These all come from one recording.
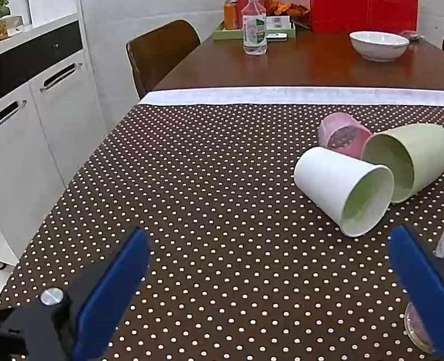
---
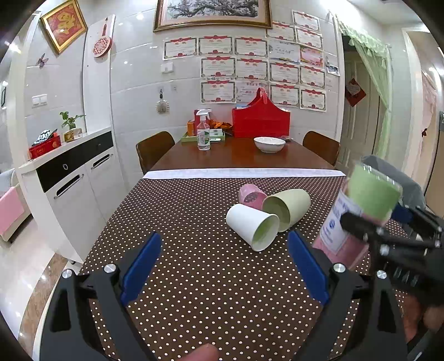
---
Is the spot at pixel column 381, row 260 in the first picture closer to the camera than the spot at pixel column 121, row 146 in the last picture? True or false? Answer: true
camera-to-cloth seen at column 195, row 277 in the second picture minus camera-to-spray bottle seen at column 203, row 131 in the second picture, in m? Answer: -0.600 m
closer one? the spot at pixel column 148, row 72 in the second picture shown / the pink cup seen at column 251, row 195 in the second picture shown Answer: the pink cup seen at column 251, row 195 in the second picture shown
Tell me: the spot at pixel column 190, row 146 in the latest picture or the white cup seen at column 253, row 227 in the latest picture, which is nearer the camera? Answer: the white cup seen at column 253, row 227 in the latest picture
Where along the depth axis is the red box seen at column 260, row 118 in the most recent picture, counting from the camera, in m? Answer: 1.111 m
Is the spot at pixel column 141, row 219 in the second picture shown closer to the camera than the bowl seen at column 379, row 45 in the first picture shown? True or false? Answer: true
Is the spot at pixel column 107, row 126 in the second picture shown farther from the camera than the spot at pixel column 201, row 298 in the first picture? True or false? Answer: true
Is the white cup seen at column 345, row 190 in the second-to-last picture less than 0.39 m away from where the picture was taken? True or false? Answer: true
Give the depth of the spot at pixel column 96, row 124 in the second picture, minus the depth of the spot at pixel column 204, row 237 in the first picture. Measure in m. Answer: 0.892 m
